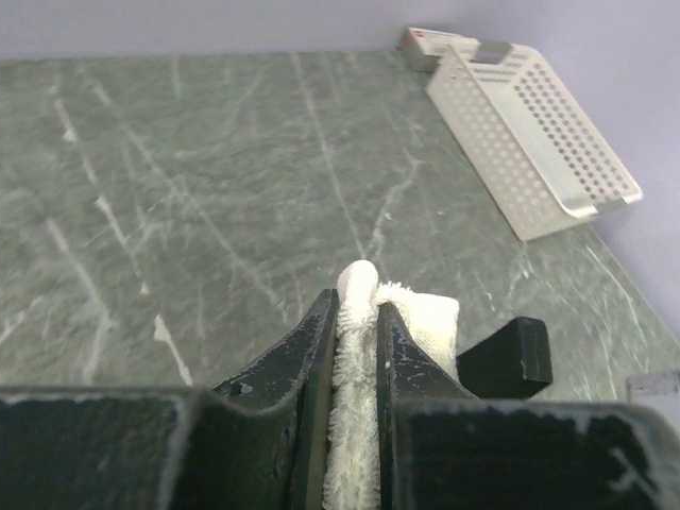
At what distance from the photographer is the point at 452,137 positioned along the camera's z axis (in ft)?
2.07

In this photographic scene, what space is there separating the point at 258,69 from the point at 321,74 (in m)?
0.08

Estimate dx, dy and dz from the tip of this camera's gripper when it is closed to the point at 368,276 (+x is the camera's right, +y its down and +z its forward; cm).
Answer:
(0.1, -1.1, 0.0)

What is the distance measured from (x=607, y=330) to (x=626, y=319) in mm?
55

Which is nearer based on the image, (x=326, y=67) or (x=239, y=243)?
(x=239, y=243)

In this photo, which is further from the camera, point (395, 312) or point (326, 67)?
point (326, 67)

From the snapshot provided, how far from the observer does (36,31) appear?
424 millimetres

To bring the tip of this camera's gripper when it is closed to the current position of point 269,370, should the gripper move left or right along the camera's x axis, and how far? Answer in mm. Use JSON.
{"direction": "left", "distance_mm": 22}

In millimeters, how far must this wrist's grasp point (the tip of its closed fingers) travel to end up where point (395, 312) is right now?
21

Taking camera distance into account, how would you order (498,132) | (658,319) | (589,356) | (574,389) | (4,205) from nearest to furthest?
1. (4,205)
2. (574,389)
3. (589,356)
4. (498,132)
5. (658,319)

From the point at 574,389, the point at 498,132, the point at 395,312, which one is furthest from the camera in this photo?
the point at 498,132

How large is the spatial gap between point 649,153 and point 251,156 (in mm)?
551

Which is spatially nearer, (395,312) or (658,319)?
(395,312)

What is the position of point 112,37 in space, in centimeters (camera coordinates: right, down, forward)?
(-21.8, -20.9, 46.1)

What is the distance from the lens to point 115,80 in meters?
0.46

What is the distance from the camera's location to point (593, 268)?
0.61 m

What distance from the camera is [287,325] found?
40.2cm

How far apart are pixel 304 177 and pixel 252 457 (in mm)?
463

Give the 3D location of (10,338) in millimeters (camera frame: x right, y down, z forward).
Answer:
(-219, 56, 324)

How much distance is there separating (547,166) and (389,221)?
0.34 meters

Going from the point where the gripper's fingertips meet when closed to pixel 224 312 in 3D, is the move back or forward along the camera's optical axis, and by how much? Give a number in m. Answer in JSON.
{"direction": "forward", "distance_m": 0.238}

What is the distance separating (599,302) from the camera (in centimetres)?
58.2

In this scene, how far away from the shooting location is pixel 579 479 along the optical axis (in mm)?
29

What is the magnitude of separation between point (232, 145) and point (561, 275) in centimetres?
43.6

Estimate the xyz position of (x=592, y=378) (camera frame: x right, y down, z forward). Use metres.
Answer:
(0.295, 0.145, 0.509)

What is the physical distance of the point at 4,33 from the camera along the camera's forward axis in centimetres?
41.3

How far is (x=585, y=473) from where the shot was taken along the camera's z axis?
29 millimetres
